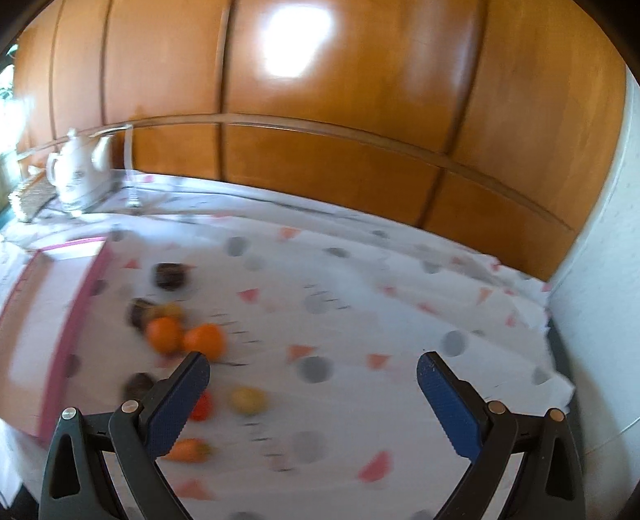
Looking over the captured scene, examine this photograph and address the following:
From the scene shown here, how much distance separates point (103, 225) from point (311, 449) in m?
0.448

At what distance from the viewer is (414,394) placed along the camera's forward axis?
224 mm

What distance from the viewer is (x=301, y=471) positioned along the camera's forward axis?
15.4cm

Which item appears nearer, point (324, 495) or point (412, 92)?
point (324, 495)

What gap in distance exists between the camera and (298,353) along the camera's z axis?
246 mm

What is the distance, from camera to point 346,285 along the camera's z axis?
0.323 m

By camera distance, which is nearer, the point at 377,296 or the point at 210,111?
the point at 377,296

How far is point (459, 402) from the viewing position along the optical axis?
6.5 cm

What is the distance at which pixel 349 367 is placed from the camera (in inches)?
9.56

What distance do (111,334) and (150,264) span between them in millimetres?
121

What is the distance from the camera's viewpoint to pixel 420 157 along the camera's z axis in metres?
0.366

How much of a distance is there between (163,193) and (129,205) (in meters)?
0.094

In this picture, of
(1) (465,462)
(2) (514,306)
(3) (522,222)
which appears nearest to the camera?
(1) (465,462)

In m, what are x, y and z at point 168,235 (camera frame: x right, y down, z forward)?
(-0.231, -0.041, 0.336)

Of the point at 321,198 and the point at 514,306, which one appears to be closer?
the point at 514,306

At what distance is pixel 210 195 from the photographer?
430 mm

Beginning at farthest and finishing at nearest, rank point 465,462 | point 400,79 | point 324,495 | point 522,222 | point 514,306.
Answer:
point 522,222
point 514,306
point 400,79
point 465,462
point 324,495

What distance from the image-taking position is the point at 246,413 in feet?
0.592

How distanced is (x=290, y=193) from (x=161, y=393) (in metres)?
0.421

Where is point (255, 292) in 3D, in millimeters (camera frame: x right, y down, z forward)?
(-79, 39, 301)

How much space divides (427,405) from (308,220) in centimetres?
31.7

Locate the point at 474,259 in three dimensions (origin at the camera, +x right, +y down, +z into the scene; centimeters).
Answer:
(27.9, -0.5, 39.7)

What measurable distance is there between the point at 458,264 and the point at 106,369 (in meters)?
0.537
